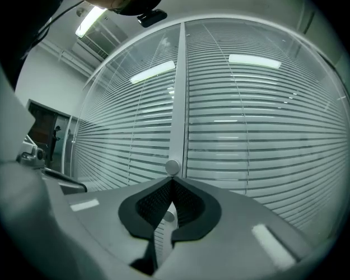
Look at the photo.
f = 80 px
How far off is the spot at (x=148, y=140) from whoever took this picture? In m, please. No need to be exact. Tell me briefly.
Along the camera's viewing axis, the spot at (x=148, y=140) is 0.25 meters out.
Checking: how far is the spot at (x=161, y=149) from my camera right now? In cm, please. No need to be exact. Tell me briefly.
The camera sees the spot at (x=161, y=149) at a depth of 23 centimeters.
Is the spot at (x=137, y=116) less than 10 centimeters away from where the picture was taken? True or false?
False.
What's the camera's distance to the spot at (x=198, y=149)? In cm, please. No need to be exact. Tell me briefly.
The spot at (x=198, y=149) appears at a camera distance of 19 centimeters.
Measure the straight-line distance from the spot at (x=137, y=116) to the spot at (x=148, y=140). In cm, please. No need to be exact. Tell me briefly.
As the crow flies, the spot at (x=137, y=116) to the spot at (x=148, y=140) is 11 centimeters.
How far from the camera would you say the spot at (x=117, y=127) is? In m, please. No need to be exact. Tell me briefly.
From the lens, the spot at (x=117, y=127) is about 0.31 meters away.
